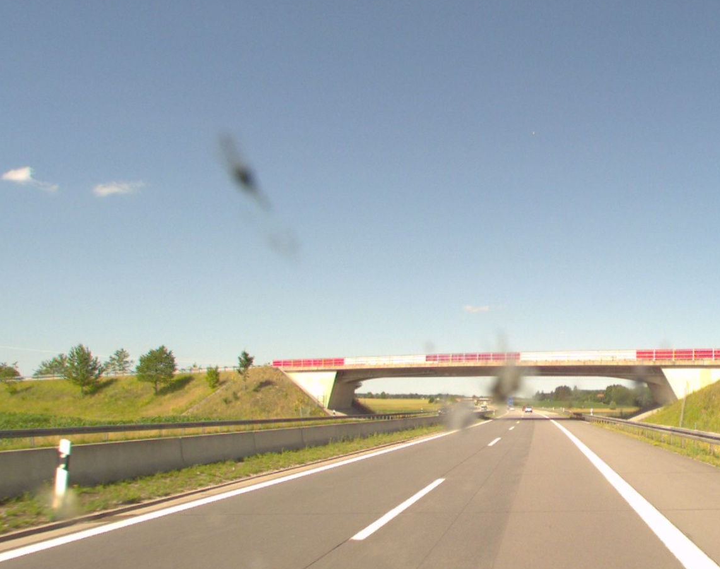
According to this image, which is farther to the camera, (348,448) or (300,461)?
(348,448)

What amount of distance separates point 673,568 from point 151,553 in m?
5.53

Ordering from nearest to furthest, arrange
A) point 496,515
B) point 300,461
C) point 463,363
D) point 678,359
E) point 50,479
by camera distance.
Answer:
point 496,515, point 50,479, point 300,461, point 678,359, point 463,363

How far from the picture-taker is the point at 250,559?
6.52m

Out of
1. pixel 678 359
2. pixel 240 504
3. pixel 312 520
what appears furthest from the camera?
pixel 678 359

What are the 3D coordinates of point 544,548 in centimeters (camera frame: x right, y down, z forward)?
(188, 270, 588)

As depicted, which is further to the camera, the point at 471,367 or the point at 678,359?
the point at 471,367

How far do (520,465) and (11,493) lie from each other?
10.0 meters

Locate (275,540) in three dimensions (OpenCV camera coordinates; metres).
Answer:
(-0.98, 2.98, 7.42)

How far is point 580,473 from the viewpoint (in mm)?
12794

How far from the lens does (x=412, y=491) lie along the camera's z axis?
411 inches

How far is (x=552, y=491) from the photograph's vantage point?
995 centimetres

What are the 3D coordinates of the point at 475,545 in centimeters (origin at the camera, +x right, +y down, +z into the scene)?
(121, 280, 637)

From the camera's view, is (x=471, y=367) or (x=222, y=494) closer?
(x=222, y=494)

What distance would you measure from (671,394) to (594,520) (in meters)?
53.7

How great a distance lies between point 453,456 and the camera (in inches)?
733

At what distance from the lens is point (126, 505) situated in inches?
442

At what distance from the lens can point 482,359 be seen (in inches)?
2724

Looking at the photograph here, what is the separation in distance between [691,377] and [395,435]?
33770 millimetres

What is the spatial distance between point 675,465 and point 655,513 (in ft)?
22.4

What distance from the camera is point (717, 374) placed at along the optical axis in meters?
48.6

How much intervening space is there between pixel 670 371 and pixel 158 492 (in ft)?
169

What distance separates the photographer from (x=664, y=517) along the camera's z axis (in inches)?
276
